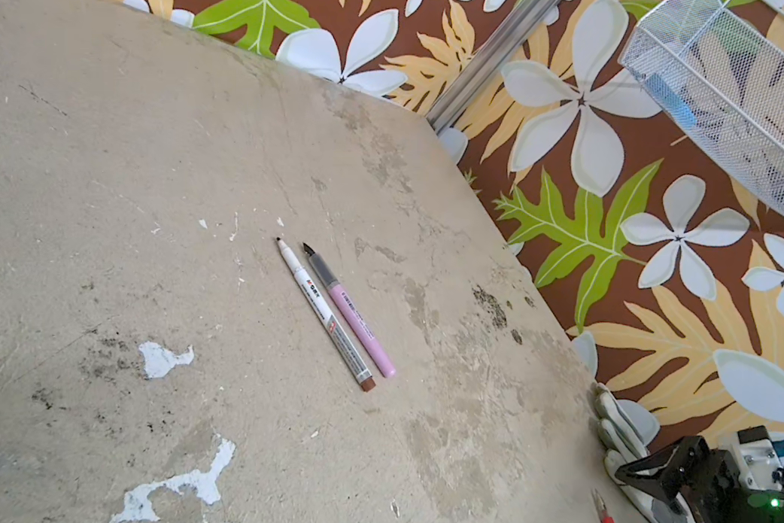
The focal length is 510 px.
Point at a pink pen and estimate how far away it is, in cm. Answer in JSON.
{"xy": [332, 285], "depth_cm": 40.2}
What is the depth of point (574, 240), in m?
0.76
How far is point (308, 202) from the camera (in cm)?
46.0
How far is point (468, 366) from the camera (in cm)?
48.4
